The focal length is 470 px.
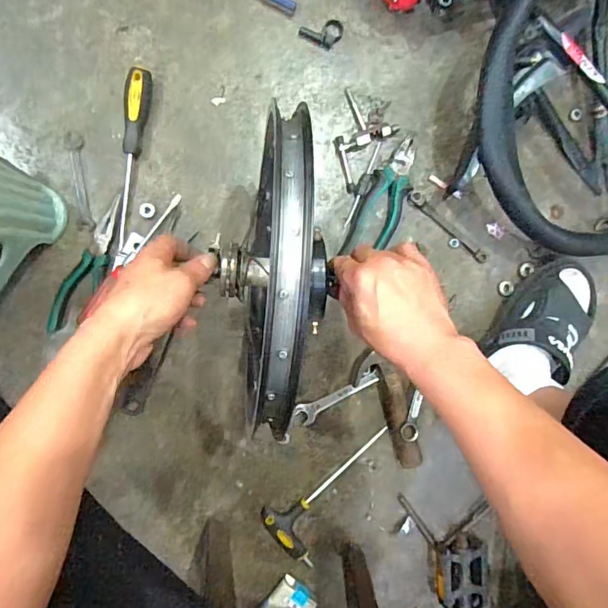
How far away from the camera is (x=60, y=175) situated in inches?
22.69

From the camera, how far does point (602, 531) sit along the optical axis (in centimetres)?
25.2

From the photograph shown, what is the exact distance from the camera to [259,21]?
0.60 m

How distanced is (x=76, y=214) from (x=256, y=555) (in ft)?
1.66

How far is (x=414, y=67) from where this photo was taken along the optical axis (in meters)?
0.64

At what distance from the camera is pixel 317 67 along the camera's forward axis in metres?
0.62

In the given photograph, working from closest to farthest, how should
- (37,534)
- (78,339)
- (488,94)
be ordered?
(37,534)
(78,339)
(488,94)

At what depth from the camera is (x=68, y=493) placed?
0.29 meters

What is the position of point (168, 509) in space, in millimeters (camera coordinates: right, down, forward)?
(-177, 269, 618)

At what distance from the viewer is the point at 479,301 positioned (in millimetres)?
669

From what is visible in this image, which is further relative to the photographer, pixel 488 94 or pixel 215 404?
pixel 215 404

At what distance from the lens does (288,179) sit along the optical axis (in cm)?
33.5

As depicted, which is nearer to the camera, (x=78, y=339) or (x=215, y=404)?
(x=78, y=339)

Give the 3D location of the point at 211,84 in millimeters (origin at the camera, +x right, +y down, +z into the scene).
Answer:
(-118, -280, 599)

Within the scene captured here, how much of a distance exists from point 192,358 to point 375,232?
29.5 cm

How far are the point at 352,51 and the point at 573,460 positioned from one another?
55.7cm

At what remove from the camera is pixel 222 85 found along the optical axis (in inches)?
23.67

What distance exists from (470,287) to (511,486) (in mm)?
413

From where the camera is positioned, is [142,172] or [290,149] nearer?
[290,149]

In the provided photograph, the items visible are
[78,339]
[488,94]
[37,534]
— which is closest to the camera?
[37,534]

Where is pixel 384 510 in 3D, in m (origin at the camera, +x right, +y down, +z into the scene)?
(0.112, 0.288, 0.658)

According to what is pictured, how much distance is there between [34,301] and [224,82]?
1.195 feet

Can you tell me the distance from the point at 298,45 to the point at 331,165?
158 mm
